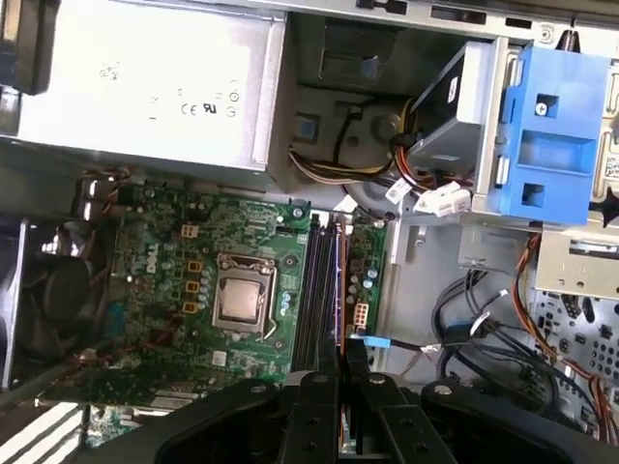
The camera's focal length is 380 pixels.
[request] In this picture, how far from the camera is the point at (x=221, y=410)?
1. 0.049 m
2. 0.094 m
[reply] 2
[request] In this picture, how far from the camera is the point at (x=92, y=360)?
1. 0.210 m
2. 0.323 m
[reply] 2
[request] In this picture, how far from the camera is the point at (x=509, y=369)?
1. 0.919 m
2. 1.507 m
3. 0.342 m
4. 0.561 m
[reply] 3
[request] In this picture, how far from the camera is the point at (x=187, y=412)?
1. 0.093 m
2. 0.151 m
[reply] 1
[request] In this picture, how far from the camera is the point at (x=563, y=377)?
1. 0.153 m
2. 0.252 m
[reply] 2
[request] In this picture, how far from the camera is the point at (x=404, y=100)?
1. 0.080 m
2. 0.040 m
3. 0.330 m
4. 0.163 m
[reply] 3
